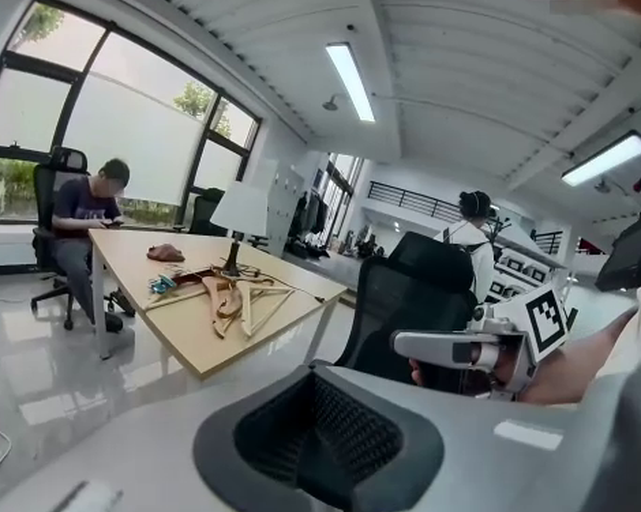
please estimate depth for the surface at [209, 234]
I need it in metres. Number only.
2.28
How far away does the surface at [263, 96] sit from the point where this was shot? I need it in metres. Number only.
2.56
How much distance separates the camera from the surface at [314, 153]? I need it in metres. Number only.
4.48
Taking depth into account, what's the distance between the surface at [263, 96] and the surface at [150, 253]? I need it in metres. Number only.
3.07
